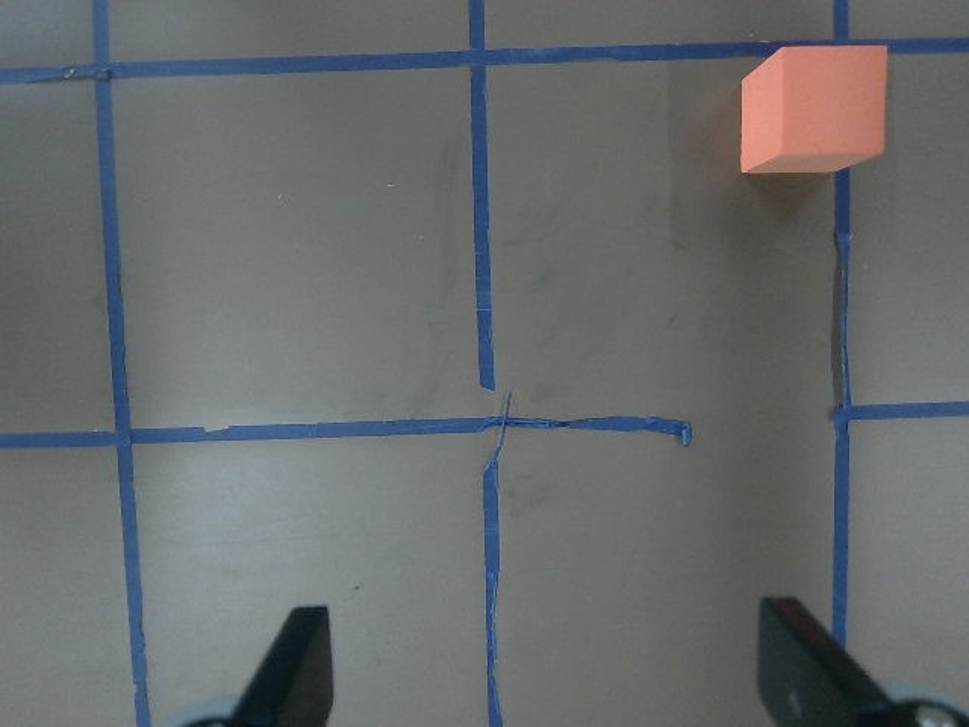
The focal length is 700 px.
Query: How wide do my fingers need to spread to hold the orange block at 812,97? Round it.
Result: I'd put it at 8 centimetres.
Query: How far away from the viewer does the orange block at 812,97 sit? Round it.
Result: The camera is 40 centimetres from the orange block at 812,97.
